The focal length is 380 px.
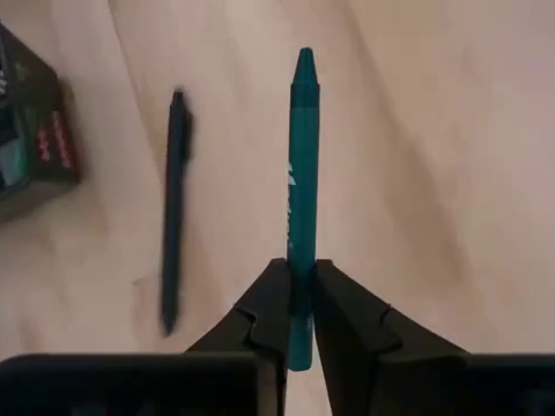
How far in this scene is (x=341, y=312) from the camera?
0.08m

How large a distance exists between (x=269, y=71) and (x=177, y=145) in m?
0.07

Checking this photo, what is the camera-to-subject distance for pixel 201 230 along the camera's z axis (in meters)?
0.22

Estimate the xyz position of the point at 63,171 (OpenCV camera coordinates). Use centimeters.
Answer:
(-13.0, -2.2, 22.2)

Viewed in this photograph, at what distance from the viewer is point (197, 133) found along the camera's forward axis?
22.5 cm

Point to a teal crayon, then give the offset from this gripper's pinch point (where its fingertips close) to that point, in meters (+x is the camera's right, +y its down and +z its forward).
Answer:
[300, 184], offset (-0.002, -0.025, -0.013)

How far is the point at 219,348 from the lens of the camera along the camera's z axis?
2.29 inches

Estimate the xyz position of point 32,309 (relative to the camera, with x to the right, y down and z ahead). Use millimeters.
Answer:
(-169, 70, 253)

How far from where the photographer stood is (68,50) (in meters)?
0.26

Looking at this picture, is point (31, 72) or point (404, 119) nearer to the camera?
point (404, 119)

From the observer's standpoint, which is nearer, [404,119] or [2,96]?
[404,119]

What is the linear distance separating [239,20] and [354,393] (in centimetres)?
21.4

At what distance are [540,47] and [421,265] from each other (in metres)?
0.11

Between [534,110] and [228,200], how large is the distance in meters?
0.16

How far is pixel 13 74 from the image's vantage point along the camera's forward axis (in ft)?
0.66

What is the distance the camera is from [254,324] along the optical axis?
0.07 m

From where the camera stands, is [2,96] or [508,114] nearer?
[508,114]

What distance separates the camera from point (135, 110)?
240mm
